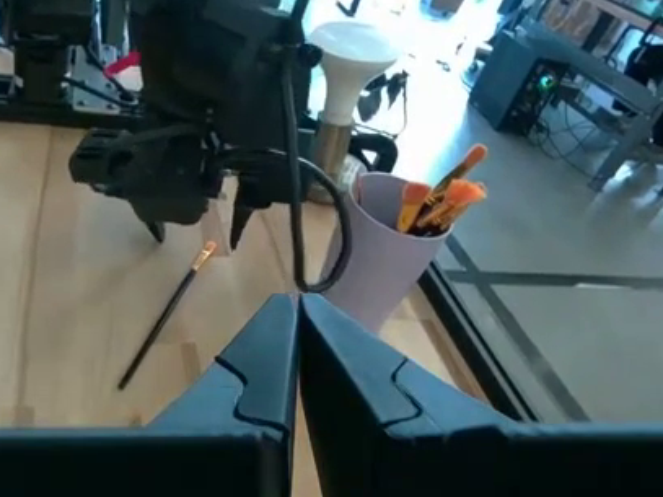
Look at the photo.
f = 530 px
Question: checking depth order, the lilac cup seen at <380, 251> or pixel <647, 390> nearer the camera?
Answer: The lilac cup seen at <380, 251> is closer.

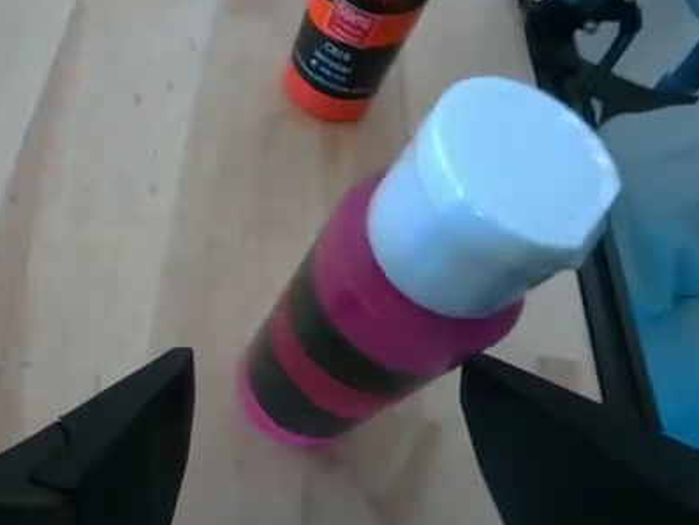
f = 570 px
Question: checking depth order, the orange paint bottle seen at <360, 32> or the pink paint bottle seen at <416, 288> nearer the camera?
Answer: The pink paint bottle is closer.

